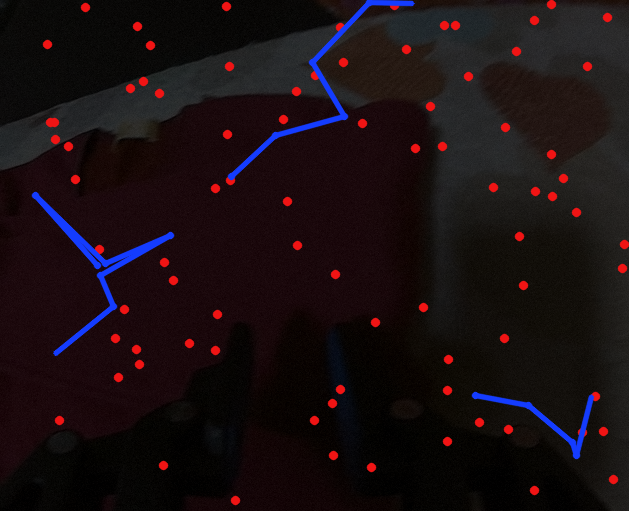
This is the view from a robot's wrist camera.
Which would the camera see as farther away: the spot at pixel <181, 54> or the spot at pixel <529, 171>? spot at pixel <181, 54>
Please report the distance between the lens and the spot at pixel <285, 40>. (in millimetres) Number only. 317
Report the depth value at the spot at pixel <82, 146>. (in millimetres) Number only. 276
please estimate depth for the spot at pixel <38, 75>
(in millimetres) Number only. 372
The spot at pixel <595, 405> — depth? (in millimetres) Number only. 128
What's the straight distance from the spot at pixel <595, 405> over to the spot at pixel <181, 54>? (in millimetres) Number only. 433
